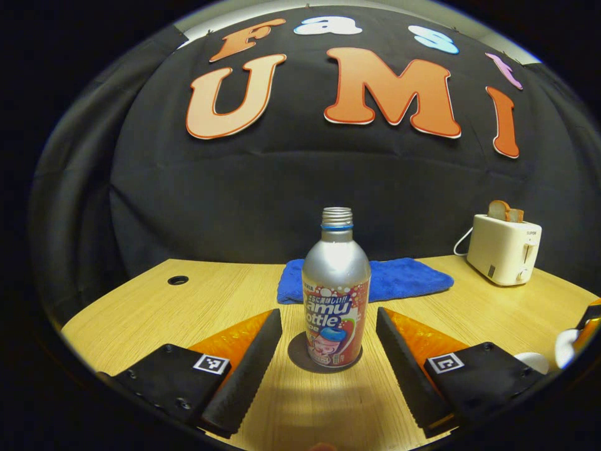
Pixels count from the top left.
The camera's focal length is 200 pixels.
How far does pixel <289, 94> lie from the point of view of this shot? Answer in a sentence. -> Pixel <289, 94> is at a depth of 14.4 in.
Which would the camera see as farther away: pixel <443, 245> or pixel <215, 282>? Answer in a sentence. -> Comparing how far pixel <443, 245> and pixel <215, 282> are from the camera, the farther is pixel <443, 245>.
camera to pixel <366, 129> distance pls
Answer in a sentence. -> The z-distance from the camera to pixel <366, 129> is 14.8 in.
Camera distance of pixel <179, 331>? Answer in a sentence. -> The estimated depth of pixel <179, 331> from the camera is 8.3 in.
